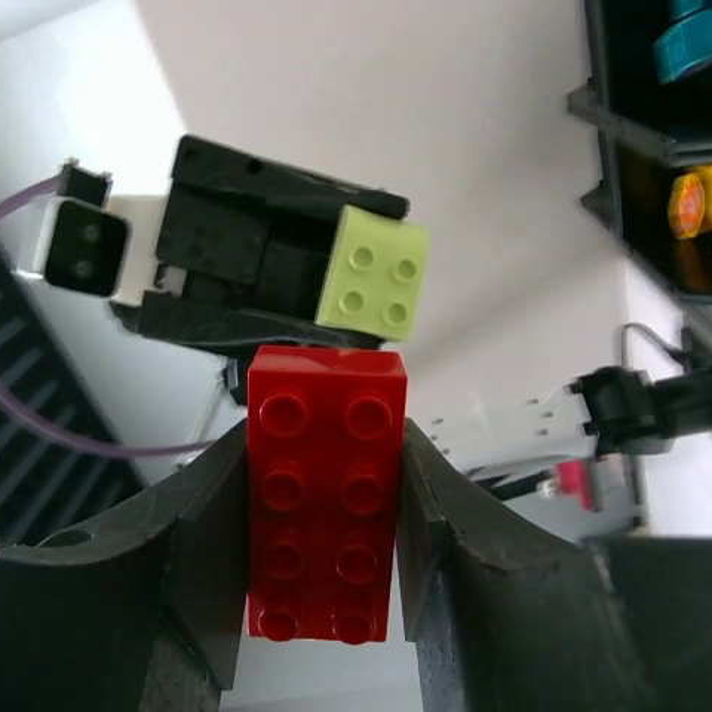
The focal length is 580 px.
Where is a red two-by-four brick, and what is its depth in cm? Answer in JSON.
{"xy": [325, 491], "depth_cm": 11.3}
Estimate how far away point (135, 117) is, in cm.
336.7
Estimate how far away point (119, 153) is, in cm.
347.0
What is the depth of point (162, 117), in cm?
335.2
